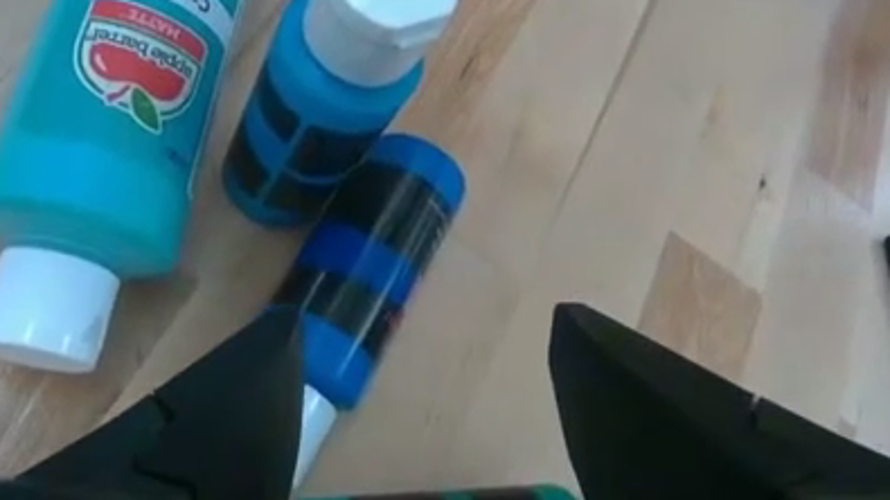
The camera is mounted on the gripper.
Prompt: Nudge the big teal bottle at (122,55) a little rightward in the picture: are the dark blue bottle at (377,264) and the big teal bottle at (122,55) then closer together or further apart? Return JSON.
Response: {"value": "closer together"}

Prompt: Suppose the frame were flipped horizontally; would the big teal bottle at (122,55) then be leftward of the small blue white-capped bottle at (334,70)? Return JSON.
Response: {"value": "no"}

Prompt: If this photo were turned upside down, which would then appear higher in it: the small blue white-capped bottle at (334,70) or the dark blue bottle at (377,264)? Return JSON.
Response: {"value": "the dark blue bottle"}

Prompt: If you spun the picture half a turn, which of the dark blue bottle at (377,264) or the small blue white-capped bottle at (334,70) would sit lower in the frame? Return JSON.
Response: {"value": "the small blue white-capped bottle"}

